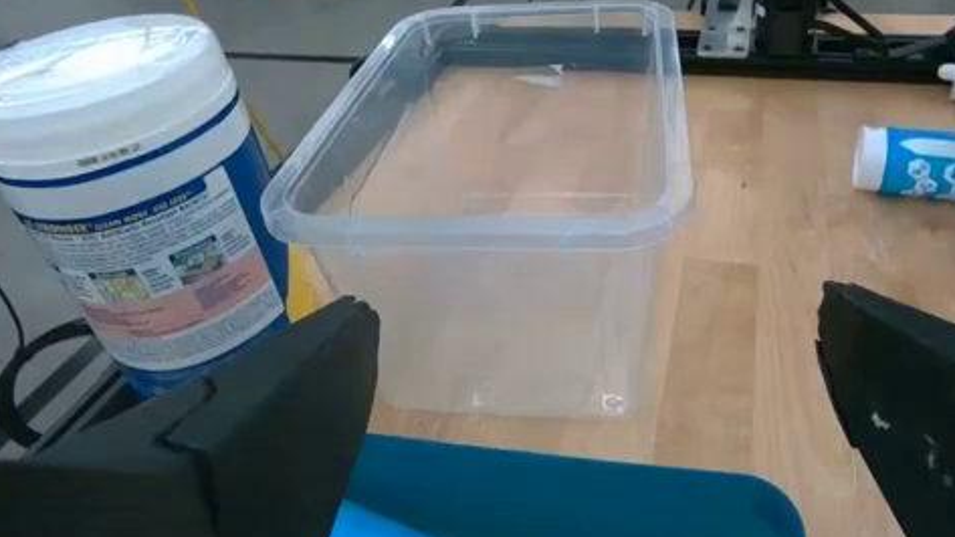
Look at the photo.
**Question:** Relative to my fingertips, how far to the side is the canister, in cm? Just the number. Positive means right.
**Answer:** -17.6

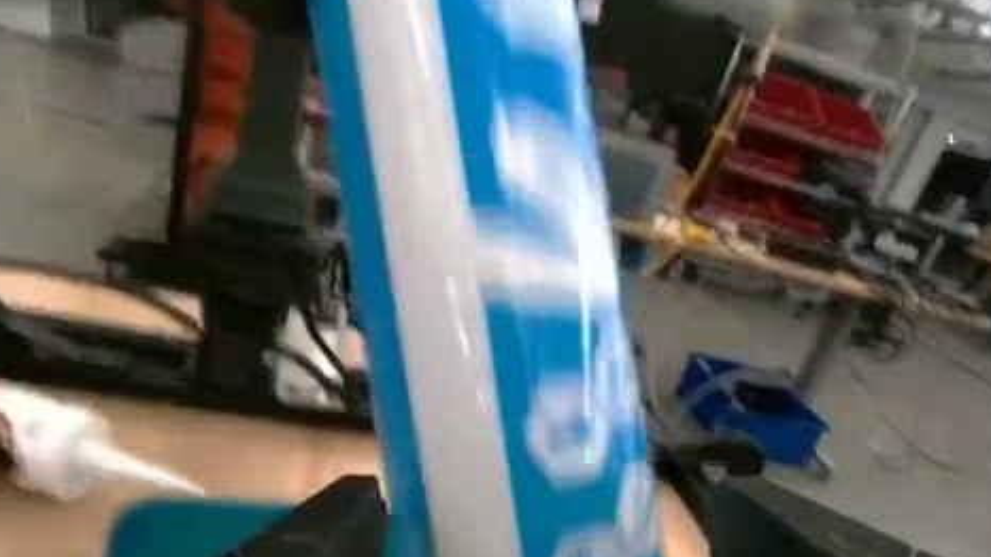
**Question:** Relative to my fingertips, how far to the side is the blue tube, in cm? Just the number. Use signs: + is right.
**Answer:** -0.9

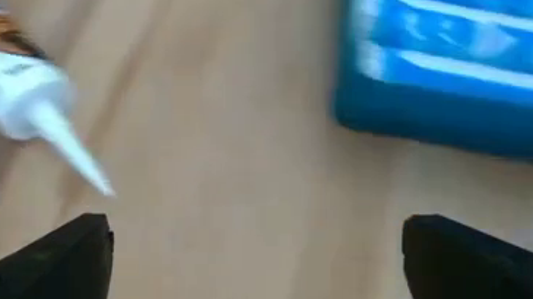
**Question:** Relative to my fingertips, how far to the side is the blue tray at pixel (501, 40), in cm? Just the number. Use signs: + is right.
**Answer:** 17.2

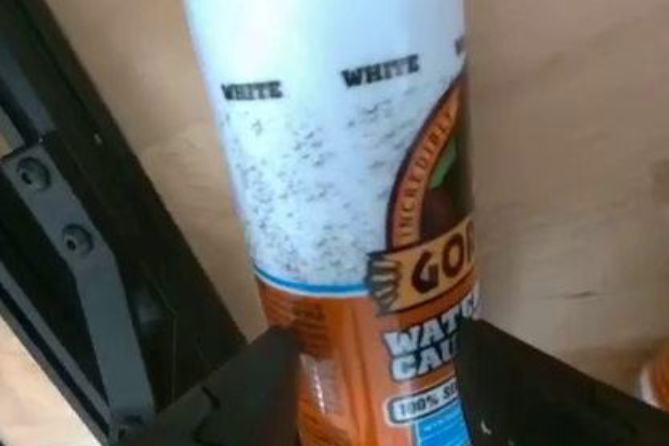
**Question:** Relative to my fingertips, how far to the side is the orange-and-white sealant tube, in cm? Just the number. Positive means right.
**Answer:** -0.3

